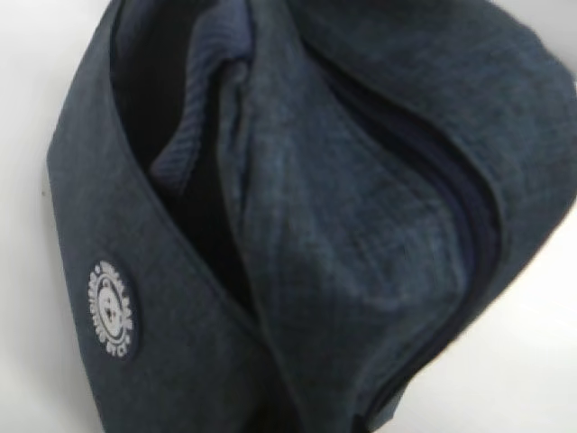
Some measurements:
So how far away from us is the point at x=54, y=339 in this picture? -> ~0.217 metres.
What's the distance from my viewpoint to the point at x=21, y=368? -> ~0.206 metres.
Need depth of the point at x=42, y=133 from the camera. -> ~0.285 metres.
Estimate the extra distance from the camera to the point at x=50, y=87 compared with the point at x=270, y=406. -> ~0.211 metres.
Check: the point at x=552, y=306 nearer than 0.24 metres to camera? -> No.
